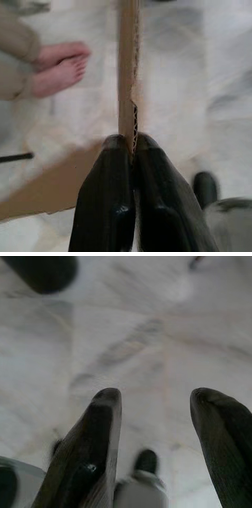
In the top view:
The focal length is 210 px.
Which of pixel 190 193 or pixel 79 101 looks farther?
pixel 79 101

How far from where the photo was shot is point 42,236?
0.701m

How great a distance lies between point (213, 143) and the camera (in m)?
0.647

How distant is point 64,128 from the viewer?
2.534 ft

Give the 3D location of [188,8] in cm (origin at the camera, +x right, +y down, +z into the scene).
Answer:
(21.7, -40.9, 75.6)

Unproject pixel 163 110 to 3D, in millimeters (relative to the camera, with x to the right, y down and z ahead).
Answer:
(118, -51, 693)

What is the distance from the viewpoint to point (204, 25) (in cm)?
72.3

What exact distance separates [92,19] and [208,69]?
0.477 metres

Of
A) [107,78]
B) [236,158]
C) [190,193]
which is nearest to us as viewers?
[190,193]

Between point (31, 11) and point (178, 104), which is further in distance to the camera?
point (31, 11)

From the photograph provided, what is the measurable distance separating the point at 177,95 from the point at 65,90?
1.346 ft

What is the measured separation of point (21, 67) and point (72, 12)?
0.303 meters

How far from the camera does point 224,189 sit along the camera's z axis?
0.621m

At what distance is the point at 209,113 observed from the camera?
662 millimetres

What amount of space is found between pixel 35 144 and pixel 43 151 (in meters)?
0.048

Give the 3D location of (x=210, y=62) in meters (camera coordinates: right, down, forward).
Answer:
(0.263, -0.199, 0.688)

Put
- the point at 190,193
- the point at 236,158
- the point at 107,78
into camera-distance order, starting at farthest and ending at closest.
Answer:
1. the point at 107,78
2. the point at 236,158
3. the point at 190,193

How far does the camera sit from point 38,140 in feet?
2.599

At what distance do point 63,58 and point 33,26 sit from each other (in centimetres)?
25.4

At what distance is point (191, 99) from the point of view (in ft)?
2.231

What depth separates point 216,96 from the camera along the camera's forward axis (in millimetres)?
666

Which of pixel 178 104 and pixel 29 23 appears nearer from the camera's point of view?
pixel 178 104

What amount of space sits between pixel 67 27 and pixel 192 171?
28.07 inches
